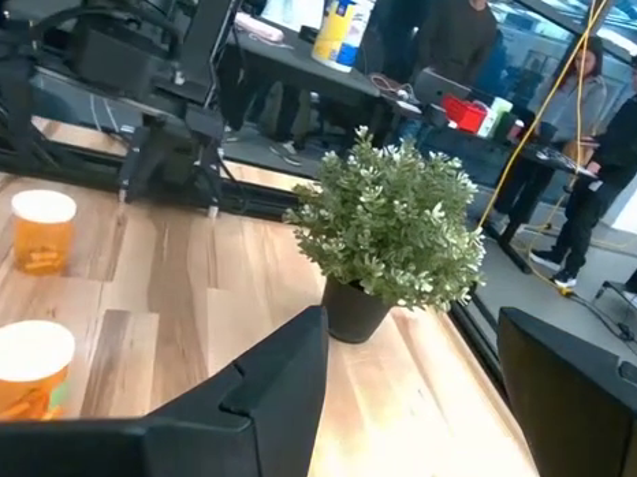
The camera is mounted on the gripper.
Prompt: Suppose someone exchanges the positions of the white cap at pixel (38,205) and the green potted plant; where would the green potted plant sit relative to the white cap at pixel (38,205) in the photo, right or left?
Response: Left

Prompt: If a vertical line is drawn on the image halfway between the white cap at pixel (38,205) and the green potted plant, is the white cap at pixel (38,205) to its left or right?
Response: Left

